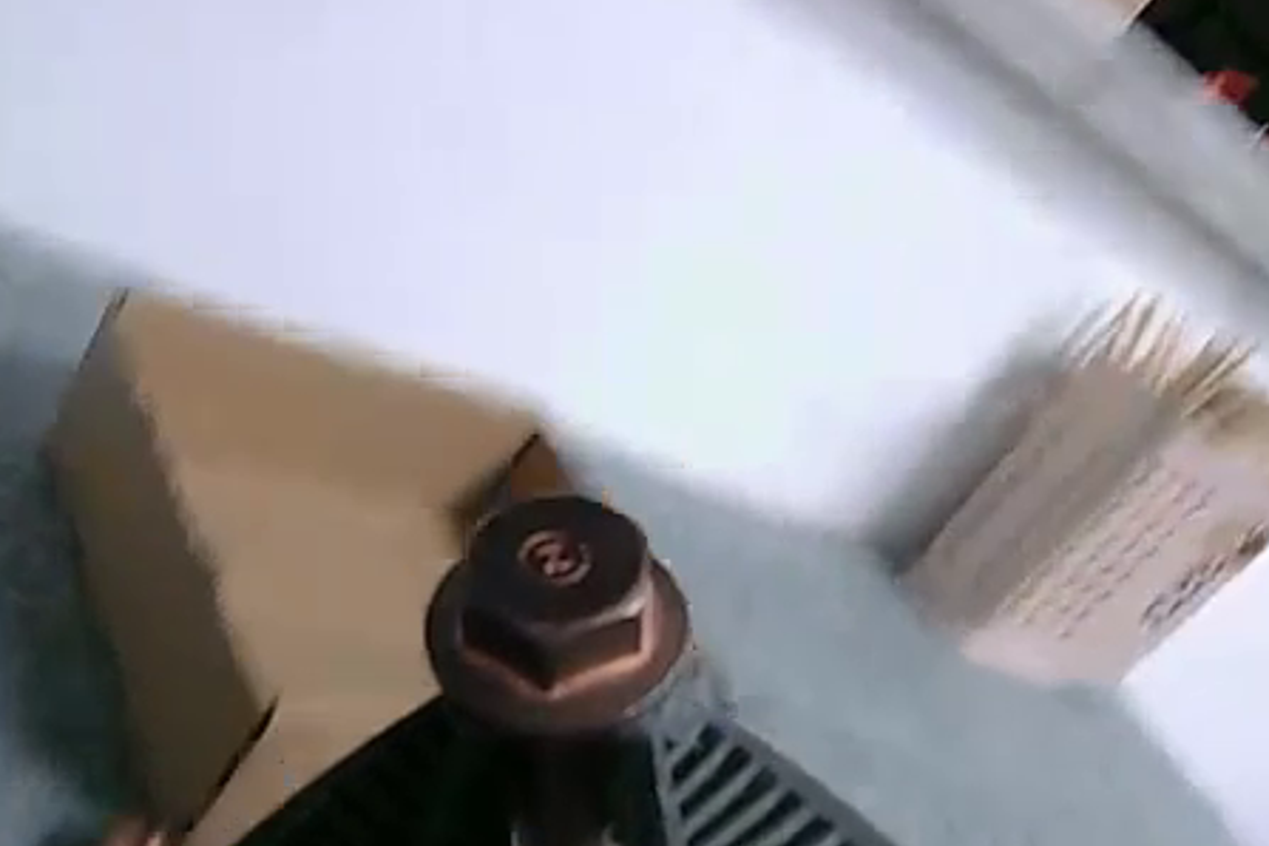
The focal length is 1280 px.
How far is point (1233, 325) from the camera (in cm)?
67.9
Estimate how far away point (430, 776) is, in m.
0.12
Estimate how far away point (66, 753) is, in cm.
27.6
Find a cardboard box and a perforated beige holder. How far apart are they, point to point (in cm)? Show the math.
Cardboard box: at (276, 492), depth ≈ 40.1 cm
Perforated beige holder: at (1154, 472), depth ≈ 60.3 cm
Difference in the image plane ≈ 36.2 cm
Depth difference = 60.3 - 40.1 = 20.2 cm
Distance = √(difference in the image plane² + depth difference²) = √(36.2² + 20.2²) = 41.5 cm
